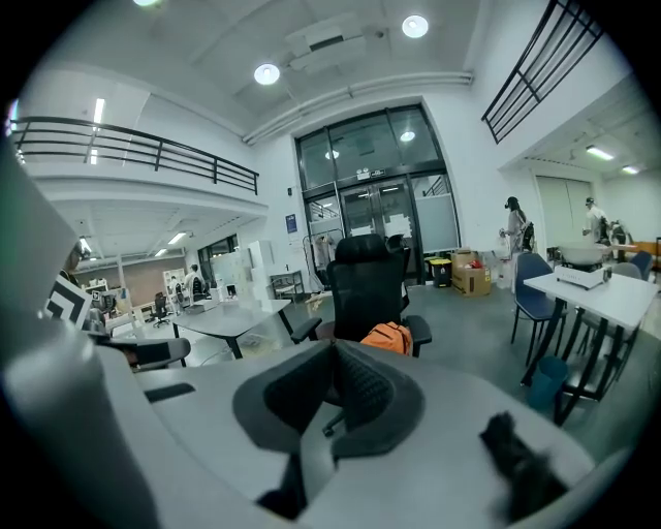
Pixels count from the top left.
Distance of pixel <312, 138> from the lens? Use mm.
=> 3666 mm
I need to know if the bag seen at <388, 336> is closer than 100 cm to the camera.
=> yes
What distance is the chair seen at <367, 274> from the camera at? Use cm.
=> 100.4 cm
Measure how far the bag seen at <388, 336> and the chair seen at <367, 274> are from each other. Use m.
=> 0.404 m
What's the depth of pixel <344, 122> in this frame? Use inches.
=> 129.7 in
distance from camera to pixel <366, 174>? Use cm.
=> 323.6 cm
